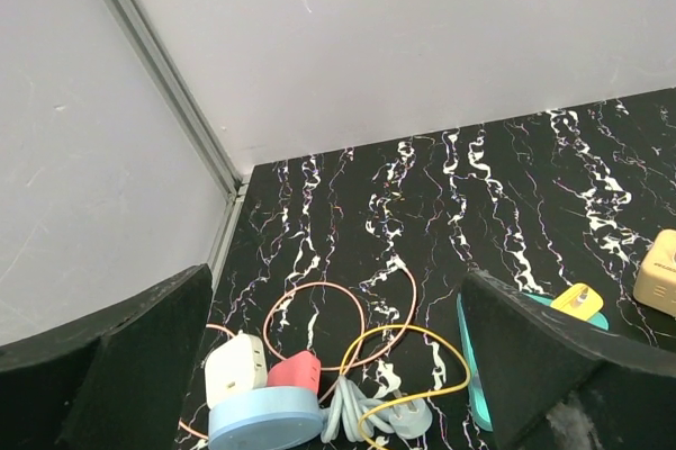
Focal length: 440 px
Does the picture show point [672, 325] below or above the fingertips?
Below

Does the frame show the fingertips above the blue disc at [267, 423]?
Yes

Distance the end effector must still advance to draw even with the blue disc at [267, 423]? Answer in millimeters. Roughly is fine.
22 millimetres

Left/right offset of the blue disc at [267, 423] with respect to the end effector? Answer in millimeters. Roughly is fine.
Left 59 millimetres

